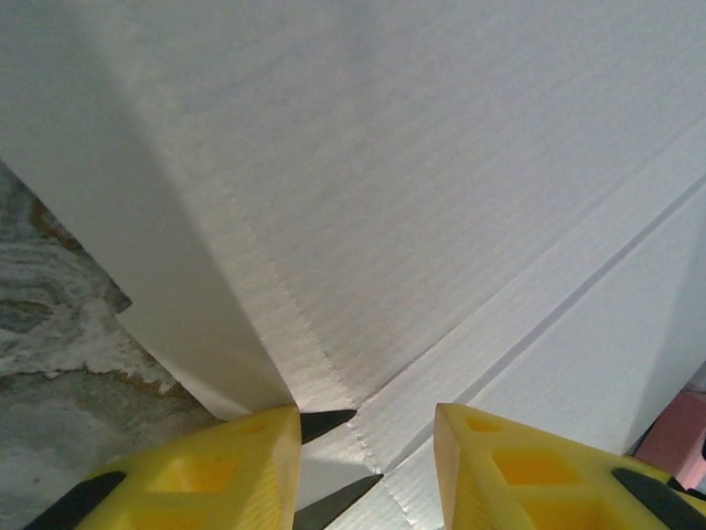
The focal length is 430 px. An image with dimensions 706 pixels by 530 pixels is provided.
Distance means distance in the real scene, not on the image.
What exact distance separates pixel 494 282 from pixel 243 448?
0.087 meters

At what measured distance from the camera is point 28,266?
59 mm

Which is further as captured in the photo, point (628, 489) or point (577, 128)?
point (577, 128)

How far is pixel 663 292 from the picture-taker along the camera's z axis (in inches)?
9.14

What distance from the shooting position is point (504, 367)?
15.5 cm

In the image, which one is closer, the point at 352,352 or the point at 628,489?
the point at 628,489

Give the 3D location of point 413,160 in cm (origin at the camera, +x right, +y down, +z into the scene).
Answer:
(1.2, -2.2, 9.2)

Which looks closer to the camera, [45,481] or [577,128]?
[45,481]

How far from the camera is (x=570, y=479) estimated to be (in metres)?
0.063

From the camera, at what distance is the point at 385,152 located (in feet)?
0.284

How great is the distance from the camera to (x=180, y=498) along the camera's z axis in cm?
5.8

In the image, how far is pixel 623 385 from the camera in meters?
0.259

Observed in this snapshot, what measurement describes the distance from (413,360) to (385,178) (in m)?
0.055

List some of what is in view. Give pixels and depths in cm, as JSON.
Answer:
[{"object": "creased panel", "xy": [441, 199], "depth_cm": 10.1}]

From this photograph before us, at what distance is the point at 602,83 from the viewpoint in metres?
0.121

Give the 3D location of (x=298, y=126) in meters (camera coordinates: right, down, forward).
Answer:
(-0.010, -0.024, 0.074)
